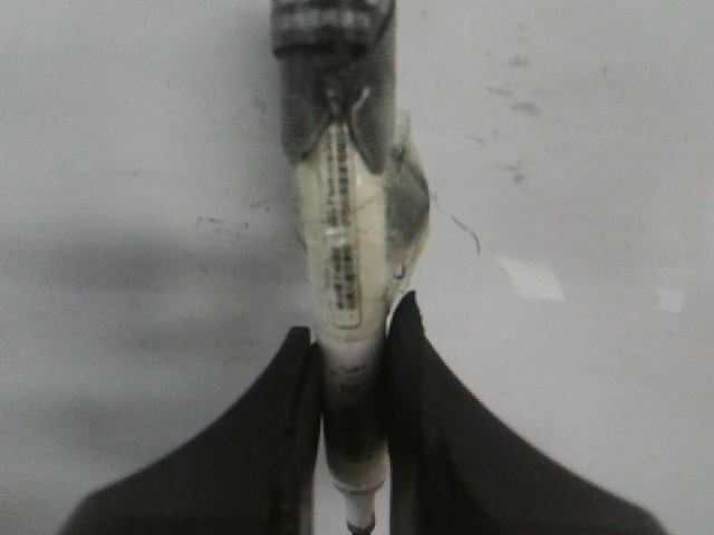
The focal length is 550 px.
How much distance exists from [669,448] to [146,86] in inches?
8.20

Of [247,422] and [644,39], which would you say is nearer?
[247,422]

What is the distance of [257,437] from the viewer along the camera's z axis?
2.95 inches

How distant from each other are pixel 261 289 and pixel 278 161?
0.148 feet

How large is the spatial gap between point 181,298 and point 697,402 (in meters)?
0.174

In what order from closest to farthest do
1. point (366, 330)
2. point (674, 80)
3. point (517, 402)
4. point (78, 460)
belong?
point (366, 330), point (674, 80), point (517, 402), point (78, 460)

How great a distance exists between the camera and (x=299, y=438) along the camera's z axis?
8.5cm

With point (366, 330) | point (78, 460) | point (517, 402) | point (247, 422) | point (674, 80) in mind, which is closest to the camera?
point (247, 422)

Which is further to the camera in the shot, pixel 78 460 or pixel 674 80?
pixel 78 460

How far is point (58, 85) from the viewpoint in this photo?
0.463ft

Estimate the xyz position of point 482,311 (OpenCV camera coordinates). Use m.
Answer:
(0.039, 0.021, 0.169)

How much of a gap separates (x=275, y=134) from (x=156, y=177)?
0.037 meters

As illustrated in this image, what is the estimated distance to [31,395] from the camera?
0.211 metres

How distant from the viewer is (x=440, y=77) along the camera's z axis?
0.131m

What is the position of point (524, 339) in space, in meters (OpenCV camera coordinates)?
(0.053, 0.031, 0.174)

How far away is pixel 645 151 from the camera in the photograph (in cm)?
13.7

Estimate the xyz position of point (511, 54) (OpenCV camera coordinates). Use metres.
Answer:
(0.035, -0.044, 0.127)

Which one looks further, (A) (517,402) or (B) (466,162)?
(A) (517,402)

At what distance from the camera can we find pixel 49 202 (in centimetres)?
16.1

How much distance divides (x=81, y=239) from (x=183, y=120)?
0.179ft

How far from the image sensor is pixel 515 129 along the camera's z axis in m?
0.137

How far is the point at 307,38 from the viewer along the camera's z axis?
0.278 ft

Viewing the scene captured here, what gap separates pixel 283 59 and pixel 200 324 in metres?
0.118
